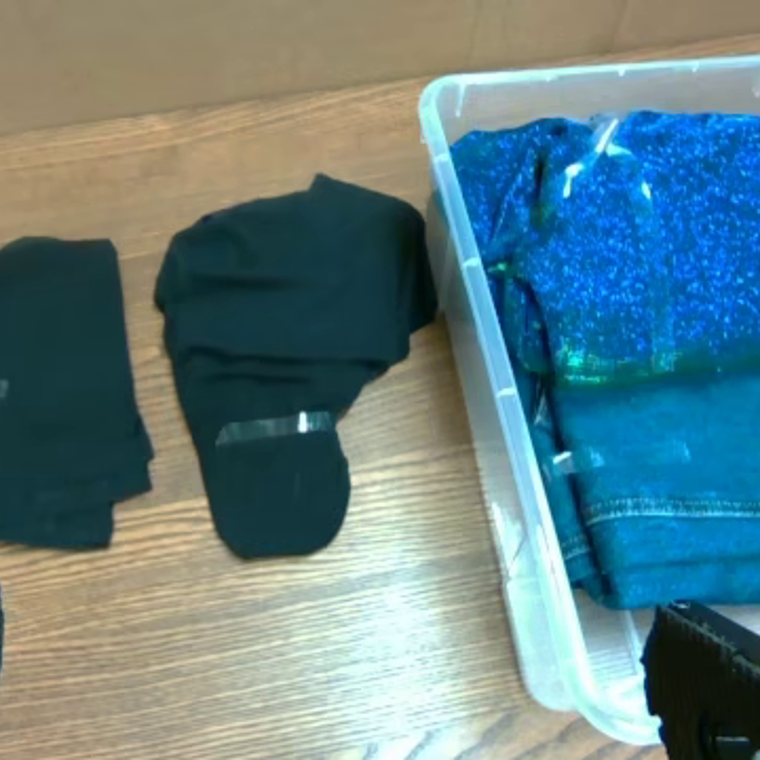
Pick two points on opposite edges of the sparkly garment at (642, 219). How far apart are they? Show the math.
Physical size ≈ 16.0 cm
Endpoints: (634, 112), (654, 376)
Apparent size = sqrt((654 - 634)^2 + (376 - 112)^2) = 265 px
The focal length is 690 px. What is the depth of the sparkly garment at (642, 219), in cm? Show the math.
Distance from the camera = focal length * physical size / apparent size = 690 * 16.0 / 265 = 41.7 cm
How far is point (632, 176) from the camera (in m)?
0.39
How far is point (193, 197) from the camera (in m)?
0.57
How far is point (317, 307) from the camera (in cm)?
48.3
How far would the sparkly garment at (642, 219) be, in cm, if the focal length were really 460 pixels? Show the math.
Distance from the camera = focal length * physical size / apparent size = 460 * 16.0 / 265 = 27.8 cm
